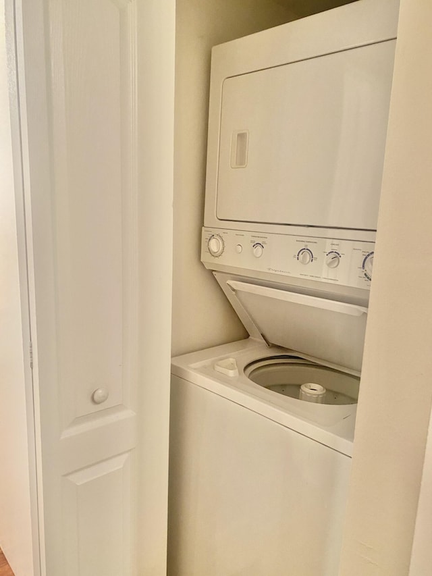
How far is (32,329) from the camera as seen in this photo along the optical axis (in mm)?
1043

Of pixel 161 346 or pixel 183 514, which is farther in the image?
pixel 183 514

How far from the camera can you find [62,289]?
3.46ft

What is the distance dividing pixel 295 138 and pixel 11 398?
4.05 ft

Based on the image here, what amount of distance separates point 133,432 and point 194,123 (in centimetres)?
116

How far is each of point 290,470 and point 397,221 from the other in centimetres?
79

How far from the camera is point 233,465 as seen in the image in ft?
4.51

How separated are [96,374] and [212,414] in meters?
0.46

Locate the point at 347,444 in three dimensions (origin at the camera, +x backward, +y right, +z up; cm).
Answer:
(-107, 34, -40)

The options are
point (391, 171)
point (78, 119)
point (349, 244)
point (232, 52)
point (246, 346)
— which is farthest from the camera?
point (246, 346)

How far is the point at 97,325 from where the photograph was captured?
1.15 meters

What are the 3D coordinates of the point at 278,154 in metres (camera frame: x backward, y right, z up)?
(-1.39, 0.21, 0.44)

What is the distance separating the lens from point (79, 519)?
47.1 inches

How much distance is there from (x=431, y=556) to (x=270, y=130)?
4.00 ft

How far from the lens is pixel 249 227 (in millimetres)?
1512

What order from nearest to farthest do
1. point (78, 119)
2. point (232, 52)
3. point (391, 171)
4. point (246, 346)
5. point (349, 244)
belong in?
point (391, 171)
point (78, 119)
point (349, 244)
point (232, 52)
point (246, 346)

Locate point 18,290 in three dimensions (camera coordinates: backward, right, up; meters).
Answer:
(-1.15, -0.54, -0.01)

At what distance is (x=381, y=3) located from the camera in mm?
1110

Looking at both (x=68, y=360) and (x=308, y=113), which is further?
(x=308, y=113)

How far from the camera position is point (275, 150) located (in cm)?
139

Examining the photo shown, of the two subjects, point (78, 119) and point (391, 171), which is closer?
point (391, 171)

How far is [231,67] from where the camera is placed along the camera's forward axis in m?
1.51

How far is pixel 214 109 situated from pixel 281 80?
320 millimetres
